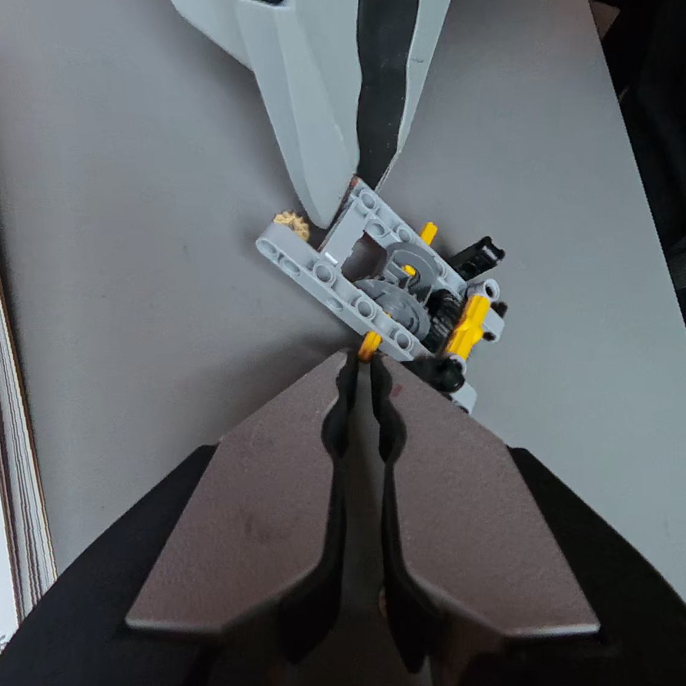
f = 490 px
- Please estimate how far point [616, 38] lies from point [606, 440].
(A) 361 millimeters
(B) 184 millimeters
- A
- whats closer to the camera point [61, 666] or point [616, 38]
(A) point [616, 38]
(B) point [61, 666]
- B
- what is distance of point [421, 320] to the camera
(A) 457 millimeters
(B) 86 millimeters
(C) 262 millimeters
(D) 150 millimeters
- D
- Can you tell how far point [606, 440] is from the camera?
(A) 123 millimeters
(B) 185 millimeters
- B
